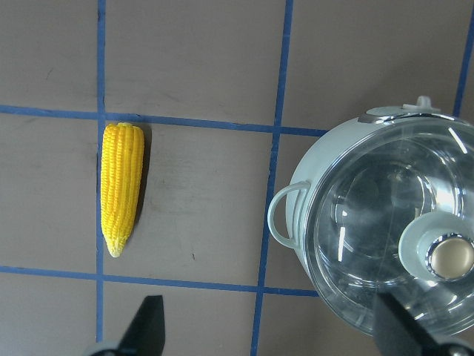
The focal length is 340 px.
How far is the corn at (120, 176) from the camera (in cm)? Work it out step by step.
Physical size ~ 18.6 cm
Opposite edges: (115, 257), (124, 123)
Apparent size = sqrt((124 - 115)**2 + (257 - 123)**2) = 134 px
Distance from the camera = focal length * physical size / apparent size = 340 * 18.6 / 134 = 47.2 cm
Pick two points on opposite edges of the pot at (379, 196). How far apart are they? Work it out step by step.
Physical size ~ 25.5 cm
Opposite edges: (370, 110), (370, 334)
Apparent size = 334 - 110 = 224 px
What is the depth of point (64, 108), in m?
0.467
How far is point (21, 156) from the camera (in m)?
0.479
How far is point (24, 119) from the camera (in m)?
0.470
